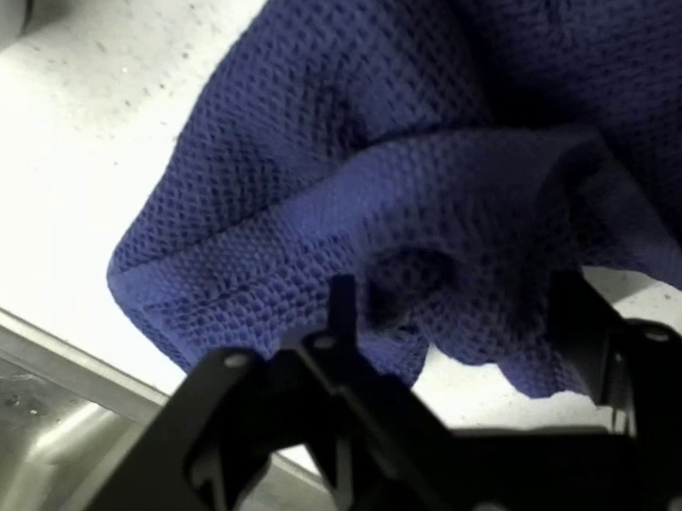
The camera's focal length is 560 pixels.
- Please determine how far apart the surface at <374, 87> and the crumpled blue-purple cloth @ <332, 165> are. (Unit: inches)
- approximately 1.2 inches
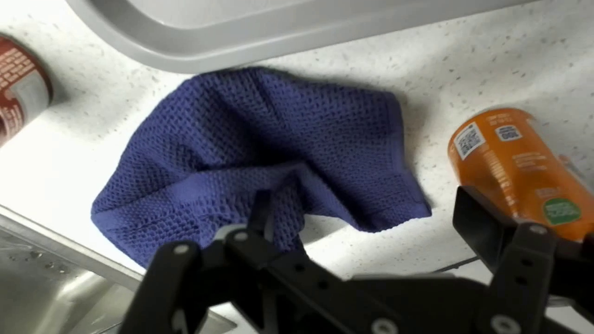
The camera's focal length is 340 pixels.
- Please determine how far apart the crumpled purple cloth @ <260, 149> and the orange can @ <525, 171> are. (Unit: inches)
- approximately 6.0 inches
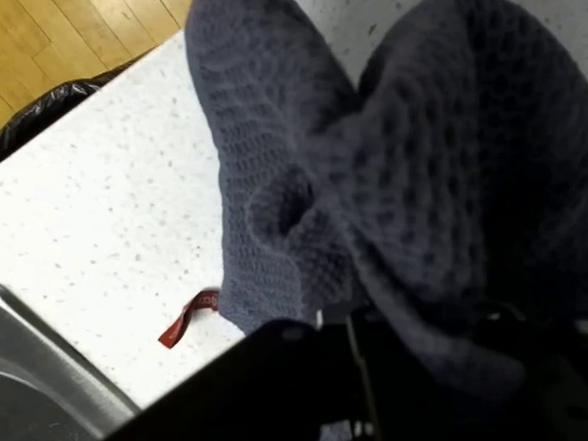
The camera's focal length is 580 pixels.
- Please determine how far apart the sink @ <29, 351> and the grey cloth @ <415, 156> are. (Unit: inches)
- approximately 11.5 inches
